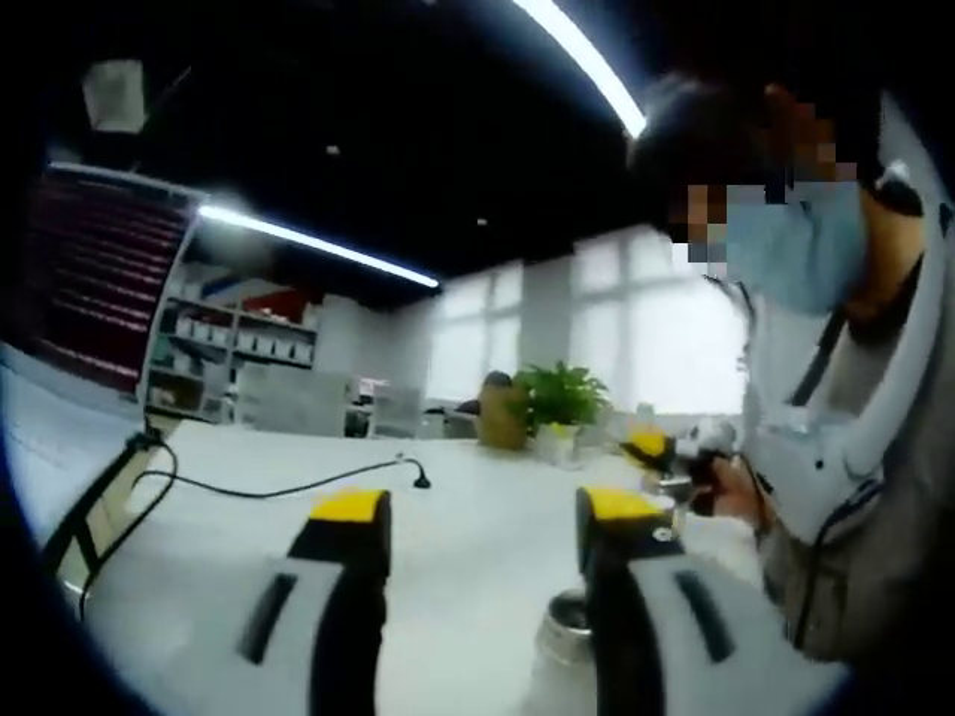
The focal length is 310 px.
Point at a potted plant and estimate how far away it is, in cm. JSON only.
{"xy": [564, 402], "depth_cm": 108.8}
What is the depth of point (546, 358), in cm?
325.1
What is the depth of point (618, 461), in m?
1.023
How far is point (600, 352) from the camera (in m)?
2.809
